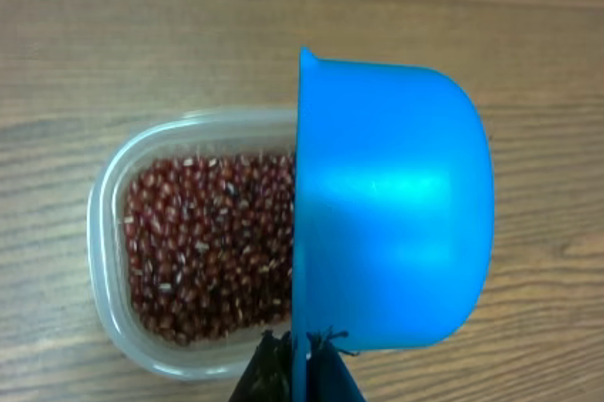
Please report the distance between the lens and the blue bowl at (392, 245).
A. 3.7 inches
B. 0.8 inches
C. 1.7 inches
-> A
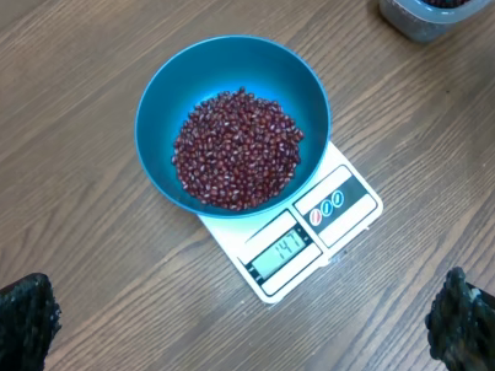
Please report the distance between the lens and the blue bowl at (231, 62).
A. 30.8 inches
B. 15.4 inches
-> B
